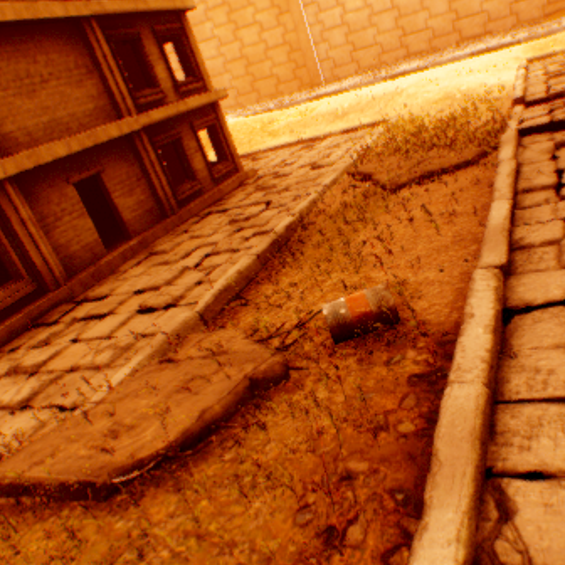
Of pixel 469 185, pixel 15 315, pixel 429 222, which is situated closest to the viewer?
pixel 429 222

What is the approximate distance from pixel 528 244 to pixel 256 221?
29.8ft

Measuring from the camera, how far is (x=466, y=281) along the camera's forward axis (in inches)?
280

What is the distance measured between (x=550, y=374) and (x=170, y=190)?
15199 mm

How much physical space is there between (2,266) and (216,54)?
3705 centimetres

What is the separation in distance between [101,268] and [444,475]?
12757 mm

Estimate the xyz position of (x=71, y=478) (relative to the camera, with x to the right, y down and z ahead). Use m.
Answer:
(-1.95, 1.87, 5.40)

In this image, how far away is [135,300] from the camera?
40.6 feet

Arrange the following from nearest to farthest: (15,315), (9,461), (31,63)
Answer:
(9,461) → (15,315) → (31,63)

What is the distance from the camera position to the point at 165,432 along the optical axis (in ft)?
17.3

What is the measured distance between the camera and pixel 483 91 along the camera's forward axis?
22.1m

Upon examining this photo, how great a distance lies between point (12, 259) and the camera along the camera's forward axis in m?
13.3

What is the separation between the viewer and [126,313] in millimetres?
11531

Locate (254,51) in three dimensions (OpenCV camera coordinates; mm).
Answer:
(-1867, -18677, 45069)

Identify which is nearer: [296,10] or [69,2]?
[69,2]

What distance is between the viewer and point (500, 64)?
25.4 meters

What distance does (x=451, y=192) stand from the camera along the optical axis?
11647 mm

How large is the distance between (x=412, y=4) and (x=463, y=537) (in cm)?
4229

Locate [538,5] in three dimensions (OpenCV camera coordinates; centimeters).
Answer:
(1769, -1893, 3526)

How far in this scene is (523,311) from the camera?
18.6 ft

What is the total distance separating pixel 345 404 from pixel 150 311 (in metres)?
6.82

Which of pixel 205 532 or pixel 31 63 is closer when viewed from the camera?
pixel 205 532

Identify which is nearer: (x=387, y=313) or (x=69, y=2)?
(x=387, y=313)
